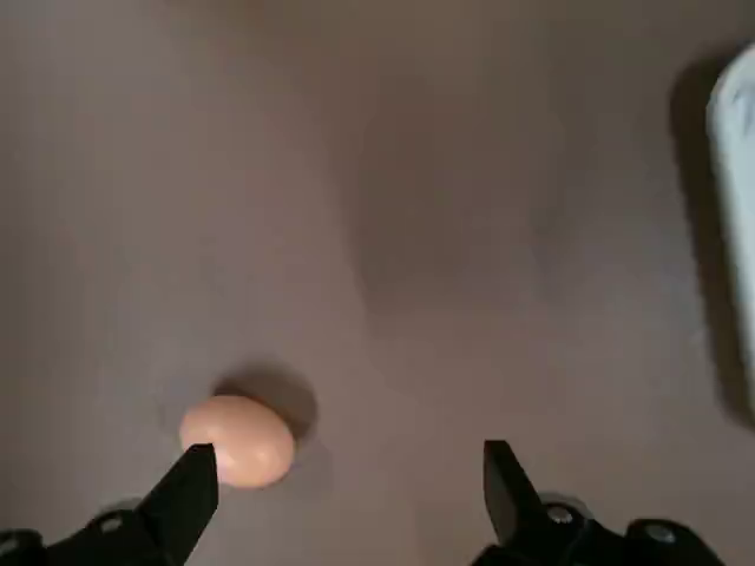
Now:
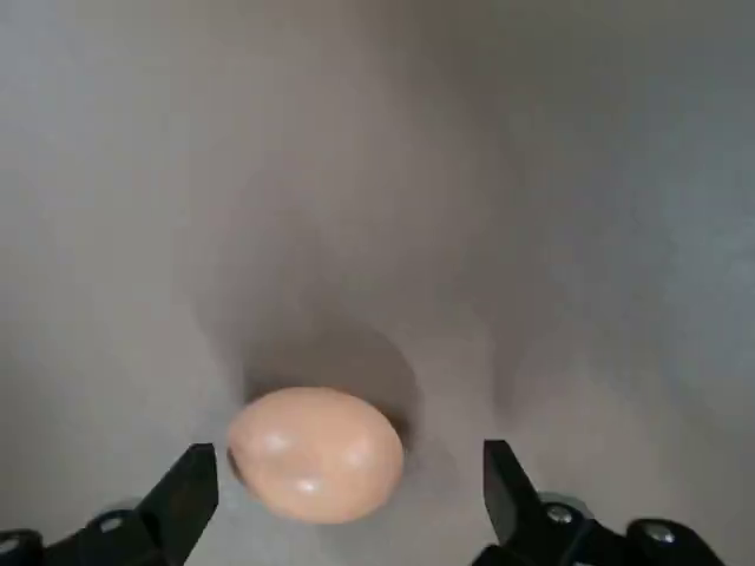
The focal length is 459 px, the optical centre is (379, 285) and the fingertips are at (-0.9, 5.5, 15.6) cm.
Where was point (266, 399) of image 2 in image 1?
[203, 403]
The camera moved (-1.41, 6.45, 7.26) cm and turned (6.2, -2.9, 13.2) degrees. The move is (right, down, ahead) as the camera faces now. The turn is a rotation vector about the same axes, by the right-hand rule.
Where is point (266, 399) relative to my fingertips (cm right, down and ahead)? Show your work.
In image 1: (203, 403)
Lens distortion: small
Without the rotation = (203, 403) rotated by (-6.2, 2.9, -13.2) degrees = (261, 491)
Shift in y = 491 - 399 = 92 px
Pixels from centre = 491 - 285 = 206 px
Depth = (focal length × move down - pixels from centre × move ahead) / shift = (459 × 6.45 - 206 × 7.26) / 92 = (2960.55 - 1495.56) / 92 = 1464.99 / 92 = 15.9 cm
Right of the camera = (x - centre x) × depth / focal length = (266 - 379) × 15.9 / 459 = -3.9 cm
Down from the camera = (y - centre y) × depth / focal length = (399 - 285) × 15.9 / 459 = 3.9 cm
From the fingertips = (right, down, depth) - fingertips = (-3.9, 3.9, 15.9) - (-0.9, 5.5, 15.6) = (-3.0, -1.6, 0.3) cm
Between the fingers? maybe
